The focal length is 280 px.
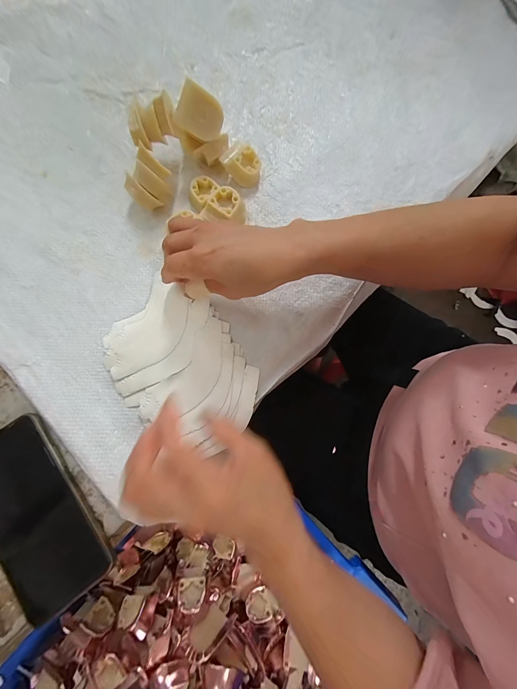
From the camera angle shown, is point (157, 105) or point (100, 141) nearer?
point (157, 105)

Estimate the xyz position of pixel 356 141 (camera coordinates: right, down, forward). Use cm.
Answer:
(12.8, -26.4, 36.4)

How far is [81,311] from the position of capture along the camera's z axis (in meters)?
0.303

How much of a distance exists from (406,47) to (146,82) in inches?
14.89

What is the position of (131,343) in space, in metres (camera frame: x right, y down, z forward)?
(-0.130, -0.001, 0.286)

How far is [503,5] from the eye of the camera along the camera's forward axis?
16.34 inches

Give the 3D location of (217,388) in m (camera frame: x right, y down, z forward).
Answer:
(-0.041, 0.043, 0.277)

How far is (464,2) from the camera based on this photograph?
0.417m

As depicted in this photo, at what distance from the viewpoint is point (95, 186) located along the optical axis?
0.338 metres

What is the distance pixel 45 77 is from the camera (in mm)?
371

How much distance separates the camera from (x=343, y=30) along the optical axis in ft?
1.323

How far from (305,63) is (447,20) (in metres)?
0.232

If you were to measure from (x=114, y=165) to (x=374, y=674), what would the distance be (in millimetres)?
535

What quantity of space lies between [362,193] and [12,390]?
448 mm

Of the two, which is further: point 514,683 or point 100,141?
point 100,141

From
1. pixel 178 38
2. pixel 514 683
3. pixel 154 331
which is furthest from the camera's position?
pixel 178 38

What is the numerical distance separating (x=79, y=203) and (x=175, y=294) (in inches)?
6.83

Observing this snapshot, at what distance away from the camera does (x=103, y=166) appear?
0.345 m

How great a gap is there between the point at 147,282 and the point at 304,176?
23.3 centimetres

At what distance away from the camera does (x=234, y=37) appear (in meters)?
0.392

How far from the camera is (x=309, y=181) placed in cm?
34.7

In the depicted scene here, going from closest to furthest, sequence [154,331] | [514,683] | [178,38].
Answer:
[514,683] < [154,331] < [178,38]
